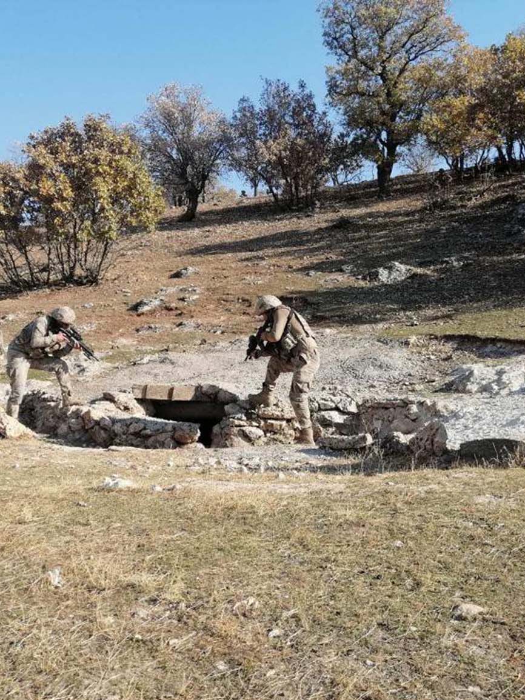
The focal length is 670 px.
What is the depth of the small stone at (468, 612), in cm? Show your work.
Opposite edges: (451, 611), (485, 612)
Physical span ≈ 16.5 cm
Apparent span = √((485 − 451)² + (612 − 611)²) = 34 px
Distance from the camera = focal length × physical span ÷ apparent span = 670 × 16.5 ÷ 34 = 325.1 cm
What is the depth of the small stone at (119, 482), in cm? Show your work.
Opposite edges: (100, 484), (134, 484)
Physical span ≈ 28.9 cm
Apparent span = 134 − 100 = 34 px
Distance from the camera = focal length × physical span ÷ apparent span = 670 × 28.9 ÷ 34 = 569.5 cm
